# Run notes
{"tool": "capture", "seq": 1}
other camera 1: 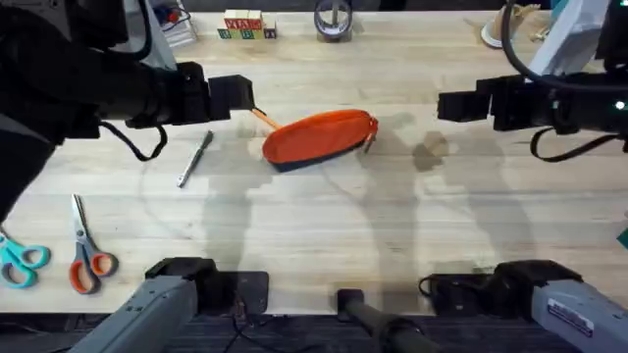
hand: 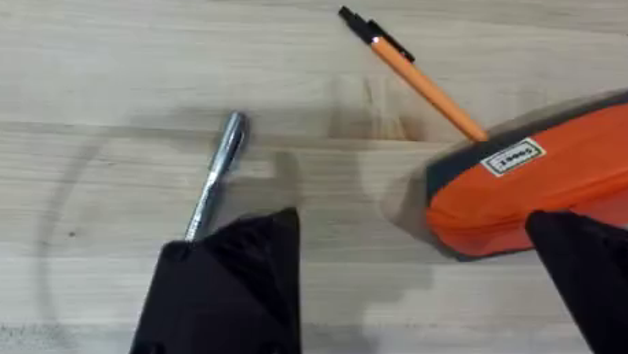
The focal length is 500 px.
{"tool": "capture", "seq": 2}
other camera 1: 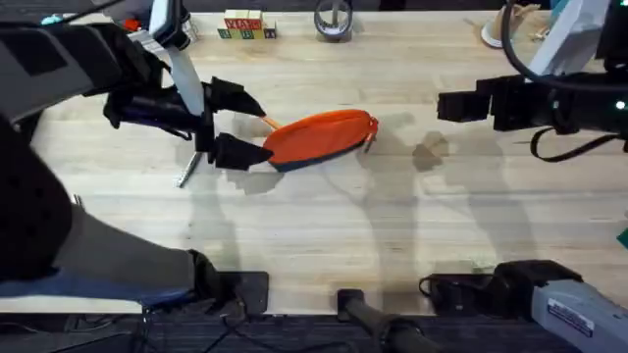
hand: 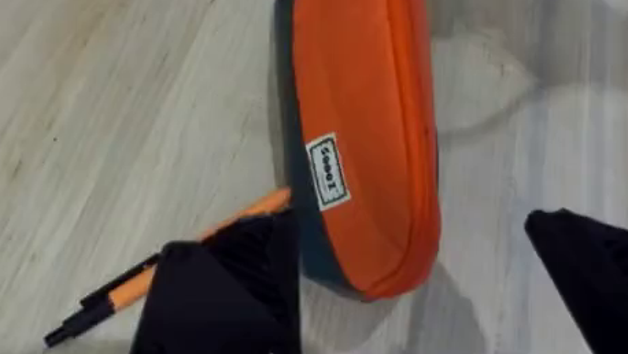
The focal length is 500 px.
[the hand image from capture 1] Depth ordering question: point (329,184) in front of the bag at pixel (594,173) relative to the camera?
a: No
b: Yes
a
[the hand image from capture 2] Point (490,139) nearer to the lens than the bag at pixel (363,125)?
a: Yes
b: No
b
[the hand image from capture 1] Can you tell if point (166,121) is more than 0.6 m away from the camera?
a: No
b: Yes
a
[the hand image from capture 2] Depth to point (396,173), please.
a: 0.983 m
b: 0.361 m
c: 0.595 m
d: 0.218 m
d
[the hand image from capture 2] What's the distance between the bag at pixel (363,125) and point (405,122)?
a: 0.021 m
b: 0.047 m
a
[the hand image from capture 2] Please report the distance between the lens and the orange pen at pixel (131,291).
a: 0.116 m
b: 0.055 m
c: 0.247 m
c
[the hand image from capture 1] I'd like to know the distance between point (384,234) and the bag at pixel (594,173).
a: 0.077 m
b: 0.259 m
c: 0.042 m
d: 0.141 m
d
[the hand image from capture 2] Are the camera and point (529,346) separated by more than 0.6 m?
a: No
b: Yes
a
